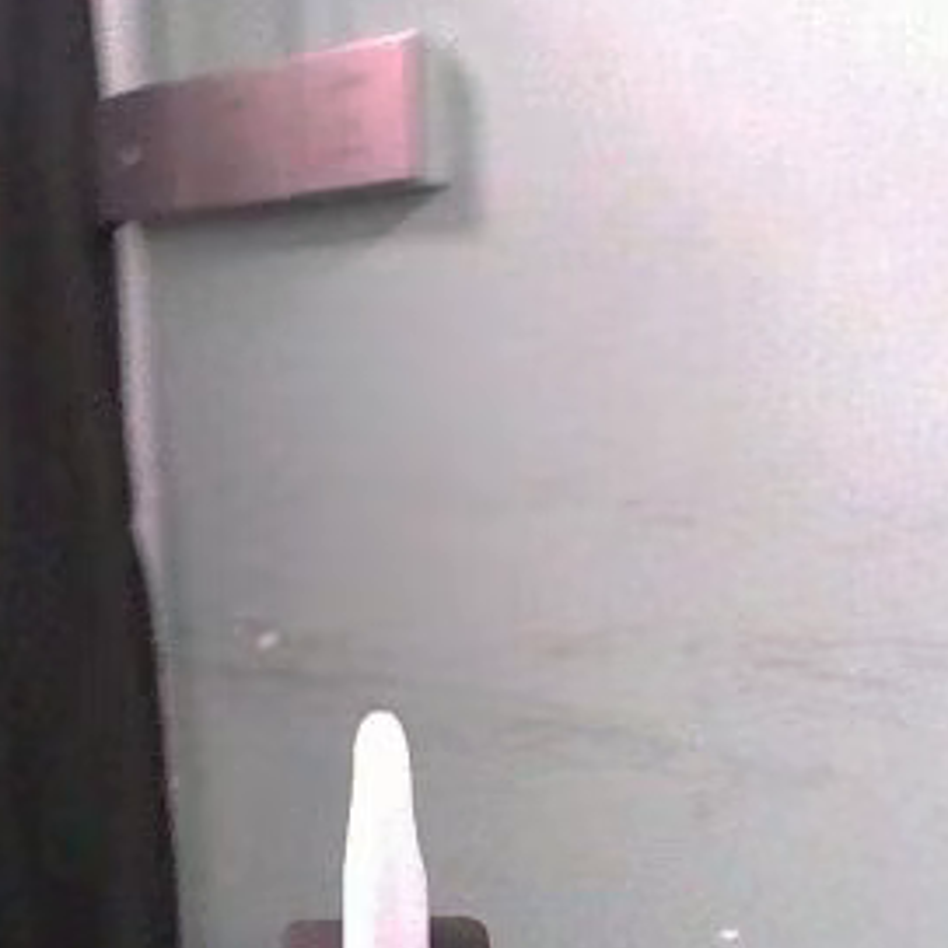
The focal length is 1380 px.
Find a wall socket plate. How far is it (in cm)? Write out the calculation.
Location: (334, 120)
Edges: (253, 68), (272, 203)
Size in the image = sqrt((272 - 253)^2 + (203 - 68)^2) = 136 px
Actual size ≈ 8.8 cm
Distance = focal length * actual size / size in the image = 1380 * 8.8 / 136 = 89.3 cm
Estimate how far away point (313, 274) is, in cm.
91.9
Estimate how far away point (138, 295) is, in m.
1.006
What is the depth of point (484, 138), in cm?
83.5
